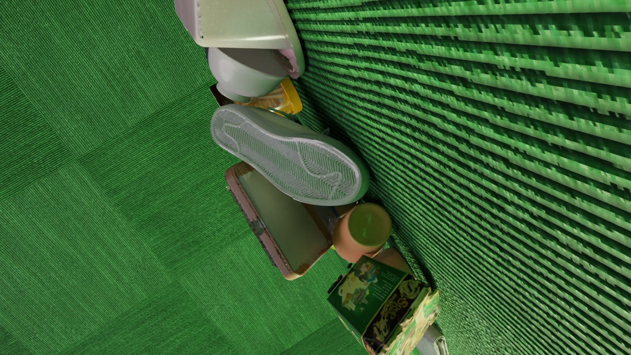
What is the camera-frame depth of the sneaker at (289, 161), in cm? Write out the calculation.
Edges: (210, 123), (367, 190)
True span across the line of sight ≈ 22.8 cm
Span in pixels = √((367 − 210)² + (190 − 123)²) = 171 px
Focal length ≈ 450 px
Depth = focal length × true span / span in pixels = 450 × 22.8 / 171 = 60.0 cm
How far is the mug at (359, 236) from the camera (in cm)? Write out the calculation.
Edges: (384, 209), (339, 255)
True span across the line of sight ≈ 9.0 cm
Span in pixels = √((384 − 339)² + (255 − 209)²) = 64 px
Depth = focal length × true span / span in pixels = 450 × 9.0 / 64 = 63.3 cm
